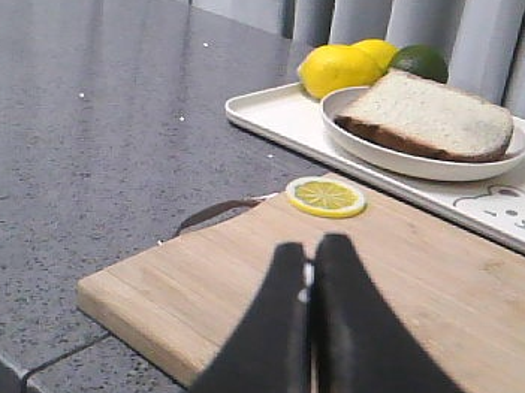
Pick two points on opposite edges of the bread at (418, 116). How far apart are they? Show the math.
Actual size ≈ 13.7 cm
Edge pixels: (357, 97), (507, 144)
Size in the image = sqrt((507 - 357)^2 + (144 - 97)^2) = 157 px
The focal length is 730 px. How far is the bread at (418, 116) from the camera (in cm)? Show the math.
Distance = focal length * actual size / size in the image = 730 * 13.7 / 157 = 63.7 cm
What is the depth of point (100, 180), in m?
0.56
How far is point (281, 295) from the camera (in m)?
0.09
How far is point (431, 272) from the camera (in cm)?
45.8
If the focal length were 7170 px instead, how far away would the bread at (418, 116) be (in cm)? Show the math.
Distance = focal length * actual size / size in the image = 7170 * 13.7 / 157 = 625.7 cm
